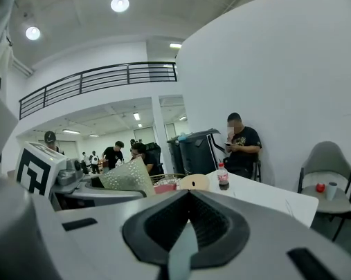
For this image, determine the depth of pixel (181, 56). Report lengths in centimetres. Pixel (181, 56) sits about 257 cm away.
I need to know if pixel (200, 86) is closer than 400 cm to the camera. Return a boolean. True
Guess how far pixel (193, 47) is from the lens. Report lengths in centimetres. I'd say 194 cm.
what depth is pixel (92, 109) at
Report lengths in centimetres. Roughly 271 cm from the viewpoint.
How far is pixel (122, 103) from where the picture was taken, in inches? The depth is 115 in.
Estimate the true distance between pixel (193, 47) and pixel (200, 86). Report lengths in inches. Straight line: 39 in.
